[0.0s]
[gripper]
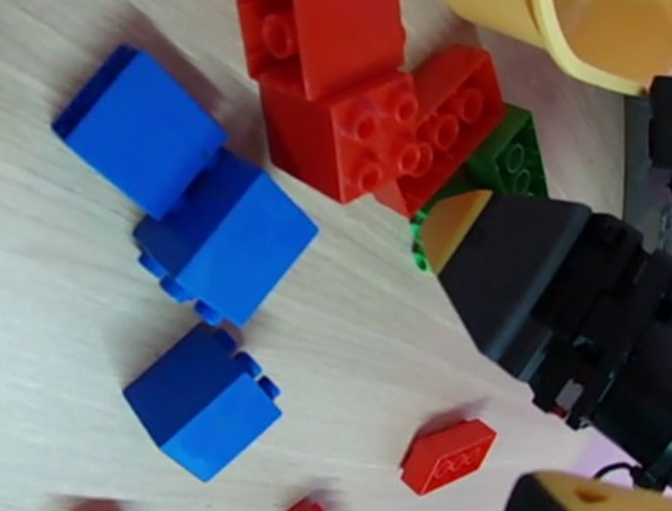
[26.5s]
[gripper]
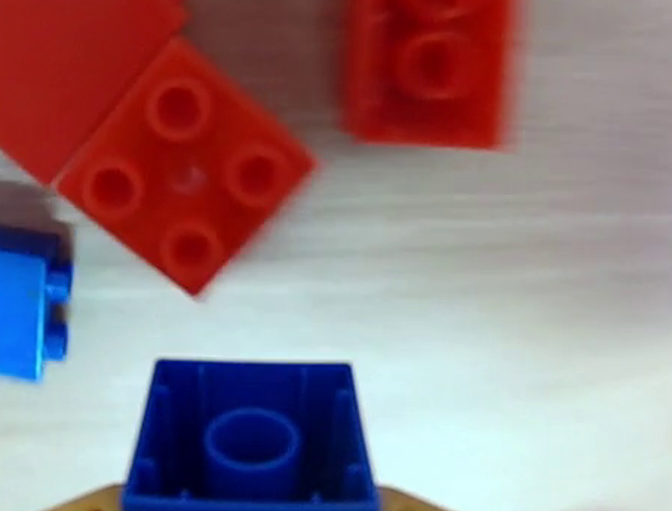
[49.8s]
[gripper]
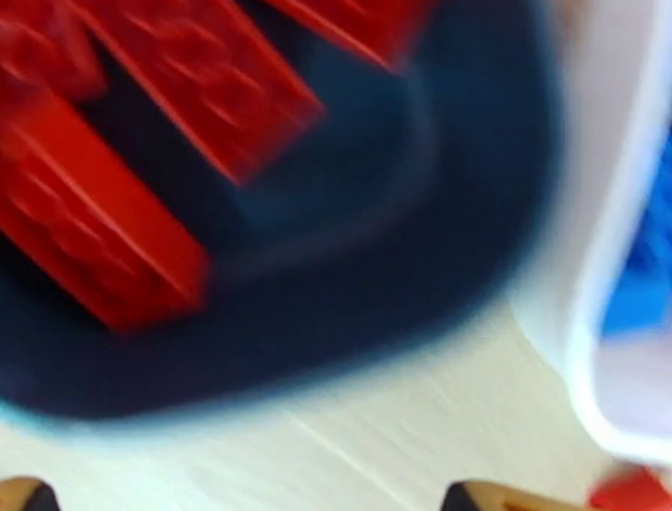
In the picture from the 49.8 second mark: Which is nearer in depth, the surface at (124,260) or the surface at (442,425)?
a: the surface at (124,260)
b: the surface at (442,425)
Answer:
a: the surface at (124,260)
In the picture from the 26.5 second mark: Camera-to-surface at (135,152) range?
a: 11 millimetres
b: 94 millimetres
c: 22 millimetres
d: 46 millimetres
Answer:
b: 94 millimetres
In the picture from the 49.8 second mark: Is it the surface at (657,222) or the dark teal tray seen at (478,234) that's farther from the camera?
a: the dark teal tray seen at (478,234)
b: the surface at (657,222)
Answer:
b: the surface at (657,222)
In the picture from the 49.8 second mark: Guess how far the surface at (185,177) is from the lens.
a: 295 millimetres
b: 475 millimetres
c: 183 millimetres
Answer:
c: 183 millimetres
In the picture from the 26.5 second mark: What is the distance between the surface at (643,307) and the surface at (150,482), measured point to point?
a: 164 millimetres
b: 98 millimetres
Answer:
a: 164 millimetres
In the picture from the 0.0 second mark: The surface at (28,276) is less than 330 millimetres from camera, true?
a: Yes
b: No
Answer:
a: Yes
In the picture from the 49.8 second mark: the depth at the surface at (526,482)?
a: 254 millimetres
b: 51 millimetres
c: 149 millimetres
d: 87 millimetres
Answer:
a: 254 millimetres
